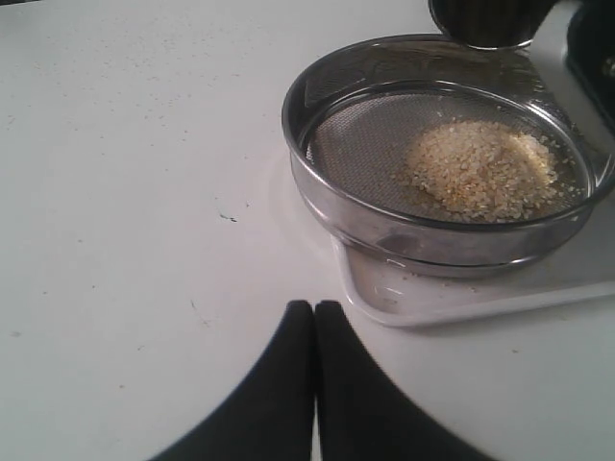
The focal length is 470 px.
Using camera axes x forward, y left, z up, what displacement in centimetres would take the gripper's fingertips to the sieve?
(26.4, -3.9, 11.2)
